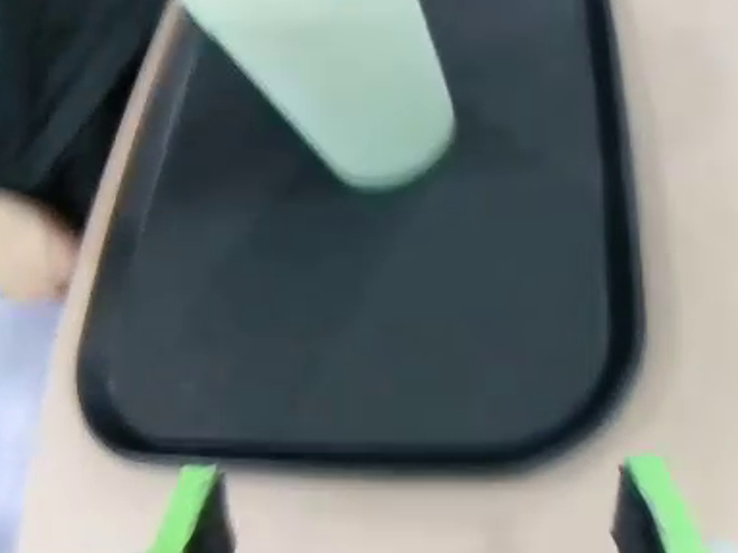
Depth estimate for the spot at pixel [577, 440], please. I need it in inches. 8.9
What is the direct line distance between the spot at pixel [85, 322] and the spot at pixel [577, 440]? I need it in inches. 9.6
Tell me by how much the spot at pixel [207, 184] is farther from the camera than the spot at pixel [363, 291]. I need it in inches. 2.5
Checking: how far is the spot at pixel [45, 415] from the spot at pixel [434, 320]? I need it in inches. 8.5
Which is the closer of the two, the spot at pixel [419, 507] or the spot at pixel [45, 415]? spot at pixel [419, 507]
Determine whether the spot at pixel [434, 320] or the spot at pixel [85, 322] is closer to the camera. spot at pixel [434, 320]
